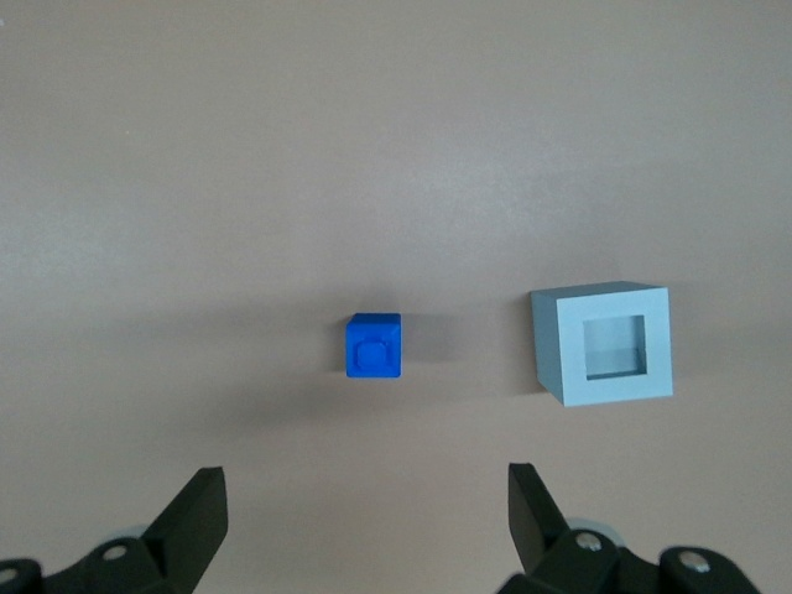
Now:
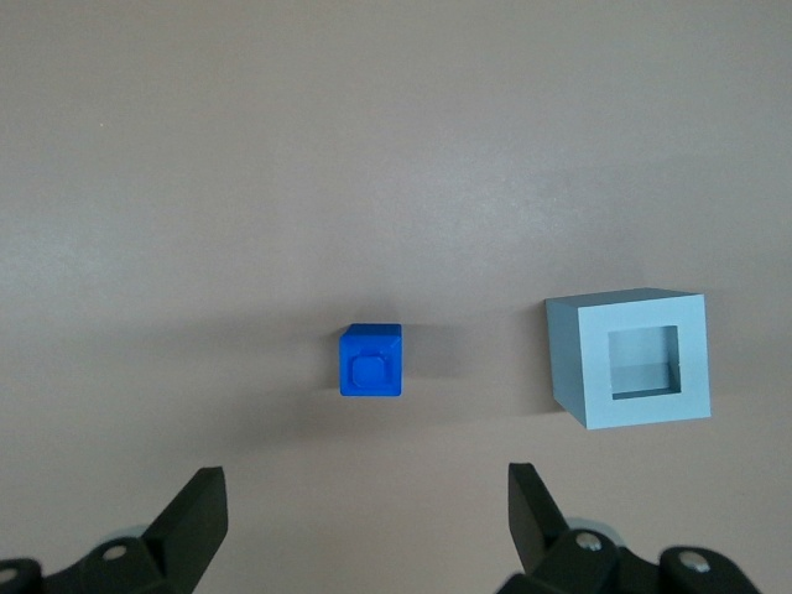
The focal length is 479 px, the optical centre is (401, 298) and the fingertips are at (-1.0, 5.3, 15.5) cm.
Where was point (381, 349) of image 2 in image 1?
[383, 336]
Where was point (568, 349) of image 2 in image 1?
[549, 336]
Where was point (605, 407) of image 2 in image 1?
[580, 387]
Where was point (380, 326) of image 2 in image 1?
[382, 315]
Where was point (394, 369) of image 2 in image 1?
[394, 353]
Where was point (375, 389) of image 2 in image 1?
[377, 371]
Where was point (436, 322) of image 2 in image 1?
[432, 311]
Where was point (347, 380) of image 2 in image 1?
[352, 363]
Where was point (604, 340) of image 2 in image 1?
[580, 328]
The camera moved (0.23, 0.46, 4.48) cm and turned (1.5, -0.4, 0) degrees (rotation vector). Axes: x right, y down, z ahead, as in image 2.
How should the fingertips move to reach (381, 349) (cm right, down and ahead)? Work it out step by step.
Match in image 1: (383, 336)
Lens distortion: small
With the camera's turn undone = (383, 336) rotated by (-1.5, 0.4, 0) degrees = (386, 349)
Disparity in x = 386 − 381 = 5 px, too small to triangulate
Depth ≈ 34.7 cm
Right of the camera = (x − centre x) × depth / focal length = (381 − 401) × 34.7 / 479 = -1.4 cm
Down from the camera = (y − centre y) × depth / focal length = (349 − 298) × 34.7 / 479 = 3.7 cm
Offset = (right, down, depth) − fingertips = (-1.4, 3.7, 34.7) − (-1.0, 5.3, 15.5) = (-0.4, -1.6, 19.2) cm
Between the fingers? no
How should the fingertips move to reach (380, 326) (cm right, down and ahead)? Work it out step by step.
Match in image 1: (382, 315)
Lens distortion: small
With the camera's turn undone = (382, 315) rotated by (-1.5, 0.4, 0) degrees = (385, 328)
Disparity in x = 385 − 380 = 5 px, too small to triangulate
Depth ≈ 40.7 cm
Right of the camera = (x − centre x) × depth / focal length = (380 − 401) × 40.7 / 479 = -1.8 cm
Down from the camera = (y − centre y) × depth / focal length = (326 − 298) × 40.7 / 479 = 2.4 cm
Offset = (right, down, depth) − fingertips = (-1.8, 2.4, 40.7) − (-1.0, 5.3, 15.5) = (-0.8, -2.9, 25.2) cm
Between the fingers? no
